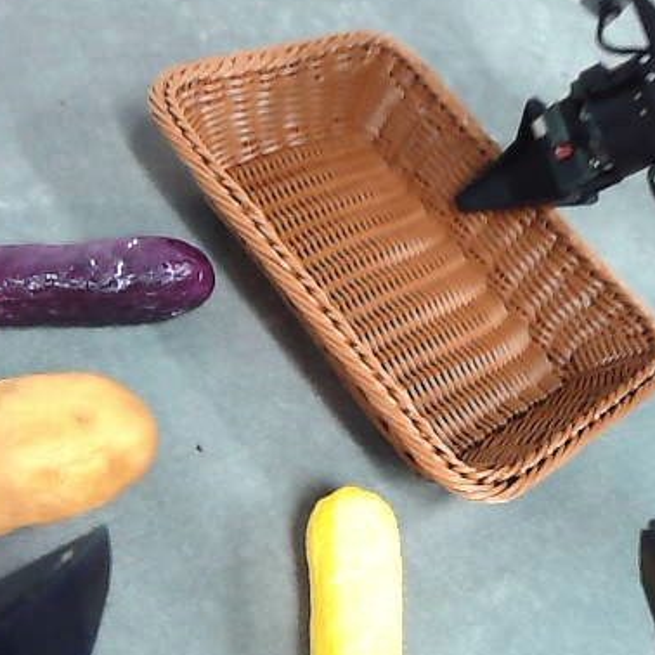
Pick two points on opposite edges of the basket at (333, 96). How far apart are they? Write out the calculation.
Real span ≈ 29.8 cm
Edges: (252, 50), (579, 450)
Apparent span = sqrt((579 - 252)^2 + (450 - 50)^2) = 517 px
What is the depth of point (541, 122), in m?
0.445
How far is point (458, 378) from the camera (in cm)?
46.7
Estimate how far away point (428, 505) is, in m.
0.422
